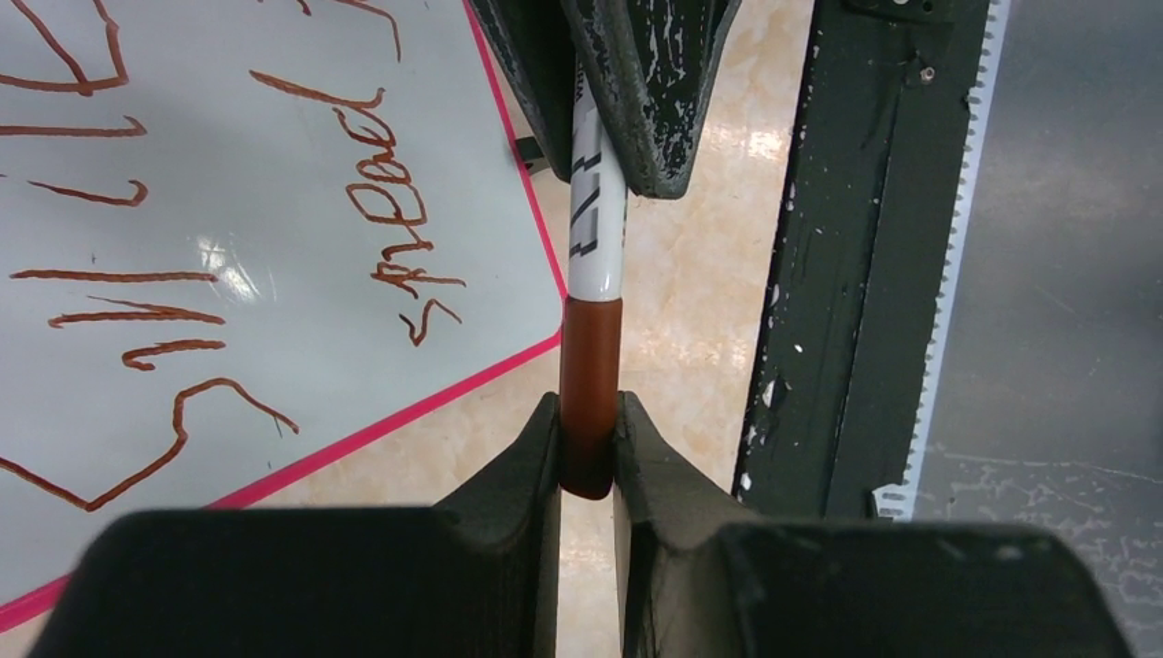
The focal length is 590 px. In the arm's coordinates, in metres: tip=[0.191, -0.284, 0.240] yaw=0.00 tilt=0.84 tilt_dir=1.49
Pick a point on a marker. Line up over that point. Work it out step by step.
Marker: at (591, 325)
Going straight down, the gripper lands at: (557, 348)
Gap right in the image ≈ -0.004 m
Gap up in the image ≈ 0.021 m
Image right, in the arm's axes = (cos(yaw), sin(yaw)) = (cos(0.00), sin(0.00)) = (1.000, 0.000)
Image up, in the arm's axes = (-sin(yaw), cos(yaw)) = (0.000, 1.000)
Move = gap right · image right + gap up · image up = -0.004 · (1.000, 0.000) + 0.021 · (0.000, 1.000) = (-0.004, 0.021) m
Goal = tip + move = (0.191, -0.284) + (-0.004, 0.021) = (0.187, -0.263) m
Distance to move = √((-0.004)² + 0.021²) = 0.021 m
Lined up to begin with (within 0.02 m)? 0.021 ≥ 0.02, so no
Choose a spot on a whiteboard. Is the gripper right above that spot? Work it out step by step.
Whiteboard: at (276, 259)
Going straight down, the gripper lands at: (557, 348)
Gap right in the image ≈ -0.108 m
Gap up in the image ≈ 0.043 m
Image right, in the arm's axes = (cos(yaw), sin(yaw)) = (cos(0.00), sin(0.00)) = (1.000, 0.000)
Image up, in the arm's axes = (-sin(yaw), cos(yaw)) = (0.000, 1.000)
Move = gap right · image right + gap up · image up = -0.108 · (1.000, 0.000) + 0.043 · (0.000, 1.000) = (-0.108, 0.043) m
Goal = tip + move = (0.191, -0.284) + (-0.108, 0.043) = (0.083, -0.241) m
Distance to move = √((-0.108)² + 0.043²) = 0.116 m
Lined up (within 0.02 m)? 0.116 ≥ 0.02, so no
